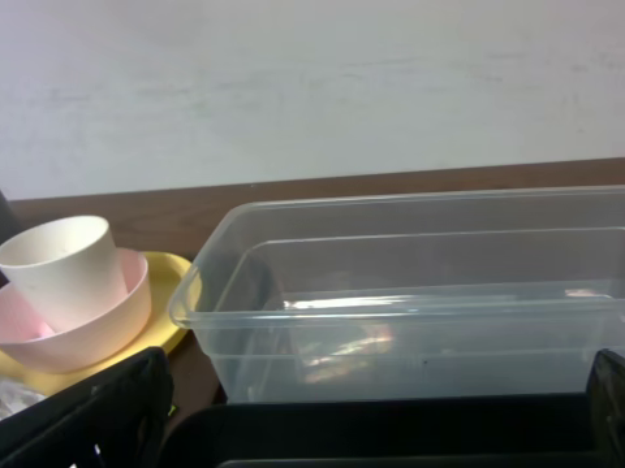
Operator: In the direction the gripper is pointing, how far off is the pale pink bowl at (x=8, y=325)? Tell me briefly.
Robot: Something like 18.3 centimeters.
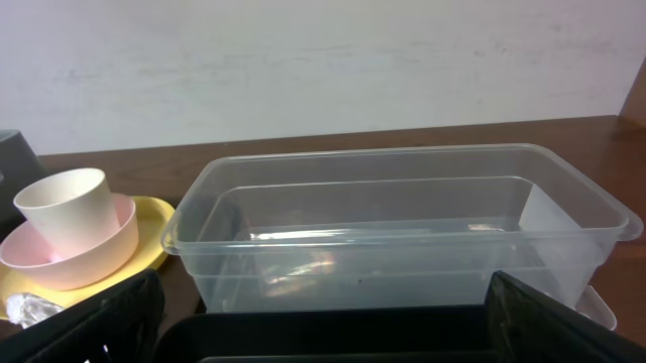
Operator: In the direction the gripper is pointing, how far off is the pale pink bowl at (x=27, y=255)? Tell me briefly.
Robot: Something like 17.6 centimeters.
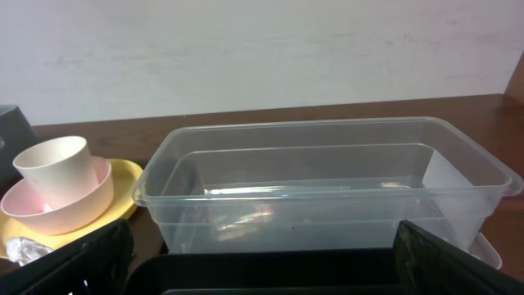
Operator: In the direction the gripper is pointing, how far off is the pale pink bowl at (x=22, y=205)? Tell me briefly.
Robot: Something like 17.8 centimeters.
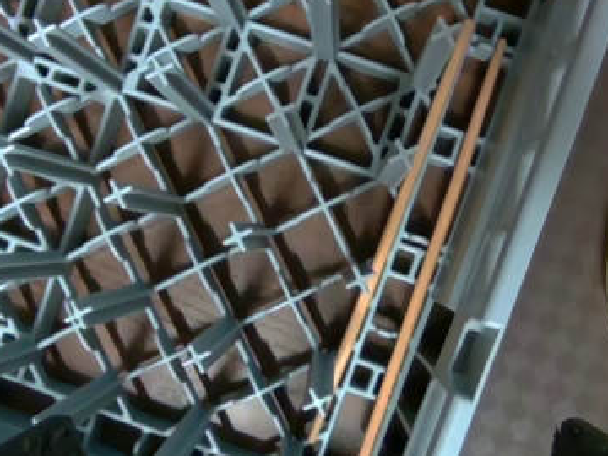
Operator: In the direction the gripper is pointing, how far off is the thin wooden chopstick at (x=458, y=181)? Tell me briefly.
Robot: Something like 21.1 centimeters.
